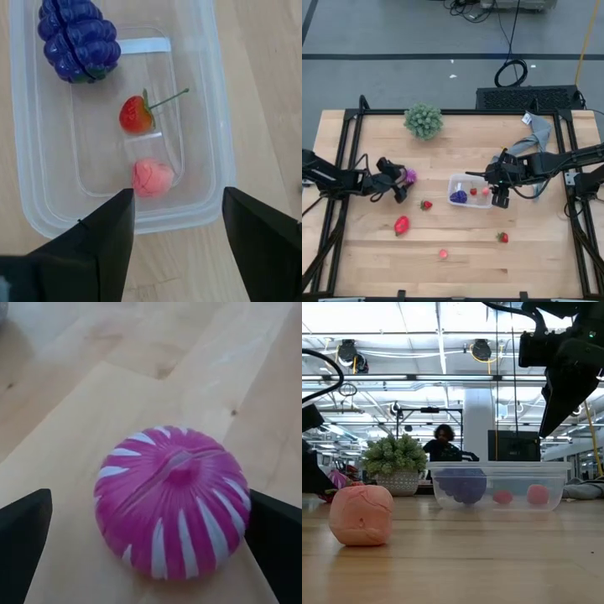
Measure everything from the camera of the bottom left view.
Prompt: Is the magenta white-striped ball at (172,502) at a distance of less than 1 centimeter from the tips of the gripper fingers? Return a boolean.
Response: false

